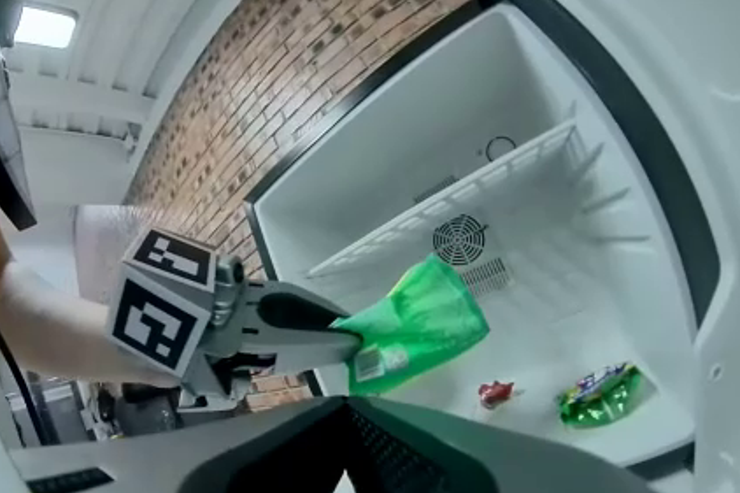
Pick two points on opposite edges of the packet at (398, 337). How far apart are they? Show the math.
Physical size ≈ 12.1 cm
Opposite edges: (350, 371), (469, 288)
Apparent size = √((469 − 350)² + (371 − 288)²) = 145 px
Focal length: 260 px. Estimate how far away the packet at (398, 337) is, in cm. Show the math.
Distance = focal length × physical size ÷ apparent size = 260 × 12.1 ÷ 145 = 21.7 cm
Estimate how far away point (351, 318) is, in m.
0.232
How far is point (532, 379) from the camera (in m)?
0.336
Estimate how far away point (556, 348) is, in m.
0.316
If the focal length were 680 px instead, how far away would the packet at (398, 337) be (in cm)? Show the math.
Distance = focal length × physical size ÷ apparent size = 680 × 12.1 ÷ 145 = 56.7 cm
